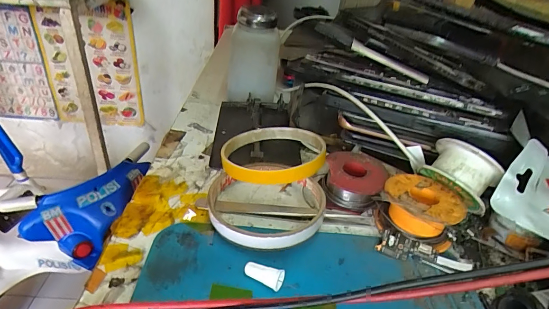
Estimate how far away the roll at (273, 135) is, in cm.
27.7
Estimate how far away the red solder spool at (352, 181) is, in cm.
26.9
